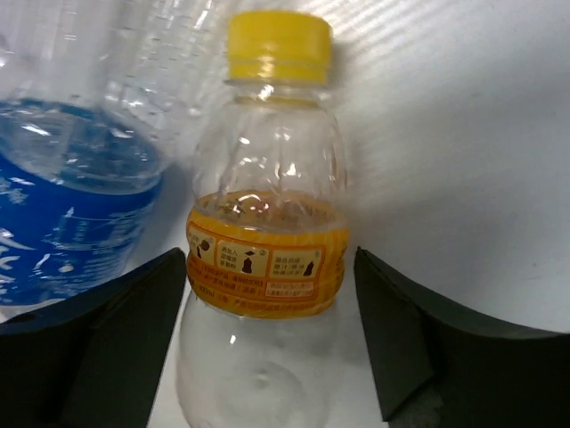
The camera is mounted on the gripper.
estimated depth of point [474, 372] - 6 centimetres.
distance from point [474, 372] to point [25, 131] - 14 centimetres.
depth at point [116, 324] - 9 centimetres.
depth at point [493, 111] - 12 centimetres.
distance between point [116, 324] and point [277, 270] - 5 centimetres.
